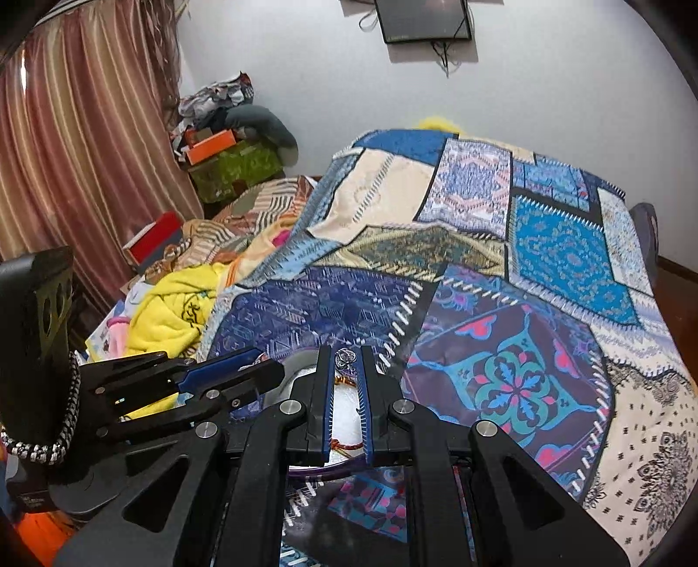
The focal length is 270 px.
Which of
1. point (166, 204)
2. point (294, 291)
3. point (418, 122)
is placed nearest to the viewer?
point (294, 291)

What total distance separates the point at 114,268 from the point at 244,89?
1.345m

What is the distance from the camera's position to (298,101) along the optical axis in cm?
127.0

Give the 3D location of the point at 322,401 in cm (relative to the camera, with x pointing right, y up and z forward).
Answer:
(-0.6, -3.7, 8.3)

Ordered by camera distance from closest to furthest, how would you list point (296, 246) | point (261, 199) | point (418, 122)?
point (296, 246), point (261, 199), point (418, 122)

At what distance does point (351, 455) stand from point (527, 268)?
318mm

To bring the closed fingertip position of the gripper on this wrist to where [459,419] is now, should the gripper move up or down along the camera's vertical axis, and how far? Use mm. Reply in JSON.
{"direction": "down", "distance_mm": 56}

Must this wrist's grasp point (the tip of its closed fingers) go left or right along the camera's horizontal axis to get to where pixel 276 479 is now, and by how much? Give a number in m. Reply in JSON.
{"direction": "left", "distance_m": 0.017}

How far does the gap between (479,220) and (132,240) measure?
1233 mm

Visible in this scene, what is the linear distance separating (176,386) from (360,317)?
0.162 m

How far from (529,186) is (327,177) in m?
0.433

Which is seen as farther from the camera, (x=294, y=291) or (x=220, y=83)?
(x=220, y=83)

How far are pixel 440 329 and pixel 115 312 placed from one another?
99.1 centimetres

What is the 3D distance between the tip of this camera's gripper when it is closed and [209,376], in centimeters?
7.8

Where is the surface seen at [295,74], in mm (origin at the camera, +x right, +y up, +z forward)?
(-248, 1194, 1141)

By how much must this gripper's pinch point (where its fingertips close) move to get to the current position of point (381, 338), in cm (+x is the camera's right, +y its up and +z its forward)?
(3.3, -0.6, 9.5)

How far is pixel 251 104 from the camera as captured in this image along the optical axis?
53.26 inches

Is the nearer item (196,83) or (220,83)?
(220,83)

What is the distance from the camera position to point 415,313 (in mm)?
224

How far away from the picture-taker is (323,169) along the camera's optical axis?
5.107 ft

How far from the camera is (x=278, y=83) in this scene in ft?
3.988

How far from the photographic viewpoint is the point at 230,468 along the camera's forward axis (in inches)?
2.44

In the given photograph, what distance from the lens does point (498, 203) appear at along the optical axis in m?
0.429

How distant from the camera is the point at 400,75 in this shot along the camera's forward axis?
95.3 cm

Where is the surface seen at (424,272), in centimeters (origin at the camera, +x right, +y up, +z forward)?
(8.4, 1.6, 26.2)

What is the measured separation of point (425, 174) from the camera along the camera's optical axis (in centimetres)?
51.4

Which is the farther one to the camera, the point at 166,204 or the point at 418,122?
the point at 166,204
